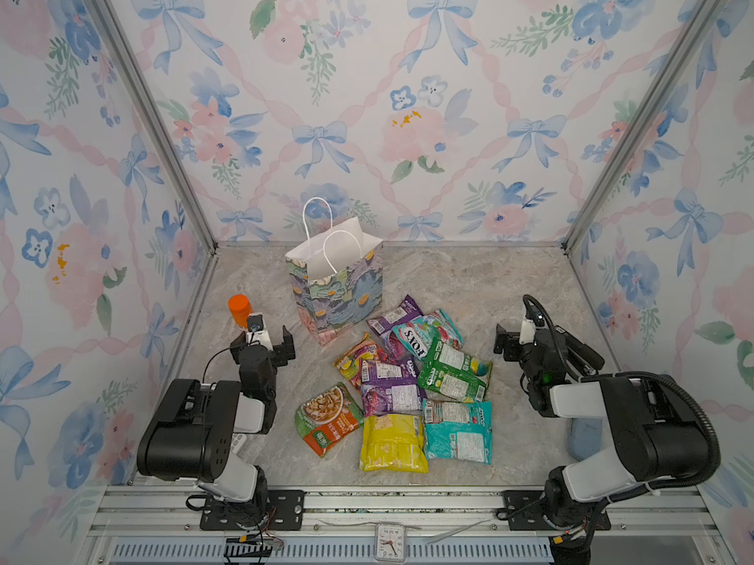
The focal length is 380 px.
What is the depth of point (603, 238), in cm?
112.0
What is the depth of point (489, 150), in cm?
102.0
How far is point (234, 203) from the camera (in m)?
1.148
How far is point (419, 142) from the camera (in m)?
1.004
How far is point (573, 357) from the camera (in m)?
0.953
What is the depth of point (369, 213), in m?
1.179
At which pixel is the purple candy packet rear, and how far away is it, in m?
(408, 310), 1.031 m
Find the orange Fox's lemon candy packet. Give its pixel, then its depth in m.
(349, 363), 0.929 m
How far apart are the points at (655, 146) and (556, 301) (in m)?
0.451
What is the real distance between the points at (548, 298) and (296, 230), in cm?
80.8
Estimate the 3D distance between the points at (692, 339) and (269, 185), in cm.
110.3
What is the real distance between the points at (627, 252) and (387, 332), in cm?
67.5
